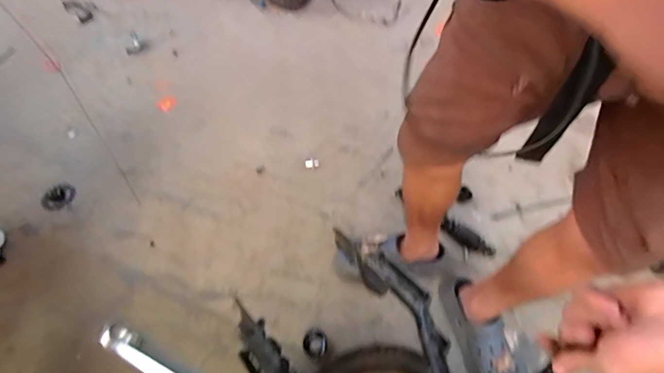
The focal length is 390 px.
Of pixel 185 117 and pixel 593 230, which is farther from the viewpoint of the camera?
pixel 185 117

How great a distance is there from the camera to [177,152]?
119.6 cm

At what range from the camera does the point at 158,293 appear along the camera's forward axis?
0.915 m

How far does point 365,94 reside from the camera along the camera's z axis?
1349 millimetres

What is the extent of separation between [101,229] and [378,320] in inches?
29.26

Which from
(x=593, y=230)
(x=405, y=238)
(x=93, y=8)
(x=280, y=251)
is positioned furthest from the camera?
(x=93, y=8)

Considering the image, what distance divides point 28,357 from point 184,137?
2.249 feet

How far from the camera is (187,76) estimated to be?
141.3cm

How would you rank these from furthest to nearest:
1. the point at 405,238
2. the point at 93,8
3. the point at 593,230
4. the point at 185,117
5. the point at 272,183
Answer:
the point at 93,8, the point at 185,117, the point at 272,183, the point at 405,238, the point at 593,230

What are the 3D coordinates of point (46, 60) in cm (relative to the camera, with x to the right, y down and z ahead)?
(-110.0, -48.6, 149.5)

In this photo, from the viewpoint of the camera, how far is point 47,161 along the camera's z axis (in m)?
1.155

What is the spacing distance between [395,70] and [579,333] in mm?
1215

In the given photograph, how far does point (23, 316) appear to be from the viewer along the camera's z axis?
87.1 cm

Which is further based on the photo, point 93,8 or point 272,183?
point 93,8

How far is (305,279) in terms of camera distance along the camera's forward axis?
0.928 metres

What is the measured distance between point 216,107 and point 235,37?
430mm

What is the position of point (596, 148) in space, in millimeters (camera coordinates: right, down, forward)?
(343, -50, 504)

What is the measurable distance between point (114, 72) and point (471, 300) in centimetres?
140.5

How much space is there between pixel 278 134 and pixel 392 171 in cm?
37.6

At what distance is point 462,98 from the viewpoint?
1.600 ft

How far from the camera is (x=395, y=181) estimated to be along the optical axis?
1.128 m

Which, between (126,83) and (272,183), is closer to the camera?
(272,183)

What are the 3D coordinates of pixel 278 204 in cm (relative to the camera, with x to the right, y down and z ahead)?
(-14.5, 4.9, 104.9)
